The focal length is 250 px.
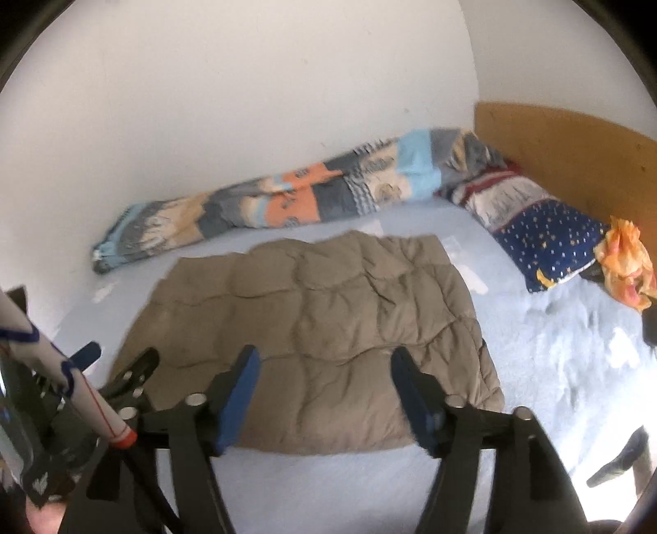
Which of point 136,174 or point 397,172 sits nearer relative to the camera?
point 397,172

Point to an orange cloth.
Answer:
(628,262)

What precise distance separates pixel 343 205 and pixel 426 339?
0.574 m

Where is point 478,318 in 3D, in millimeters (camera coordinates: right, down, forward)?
(248, 58, 351)

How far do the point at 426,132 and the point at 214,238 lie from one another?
2.738 ft

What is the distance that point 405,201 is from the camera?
0.778m

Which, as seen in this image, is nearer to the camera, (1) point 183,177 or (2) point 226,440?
(2) point 226,440

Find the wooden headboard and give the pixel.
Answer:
(566, 147)

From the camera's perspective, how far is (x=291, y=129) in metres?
1.034

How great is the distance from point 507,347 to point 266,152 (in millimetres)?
1224

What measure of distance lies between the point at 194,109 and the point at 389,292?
1.311 meters

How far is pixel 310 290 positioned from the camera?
310mm

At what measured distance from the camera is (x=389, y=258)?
32.6 centimetres

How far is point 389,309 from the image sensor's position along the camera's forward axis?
27.6 centimetres

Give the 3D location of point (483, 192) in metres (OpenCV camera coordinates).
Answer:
(0.521, -0.297, 0.668)

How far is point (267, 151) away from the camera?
3.593 feet

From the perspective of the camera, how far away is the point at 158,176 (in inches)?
43.71

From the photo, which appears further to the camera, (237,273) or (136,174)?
(136,174)

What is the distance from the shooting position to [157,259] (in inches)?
30.87
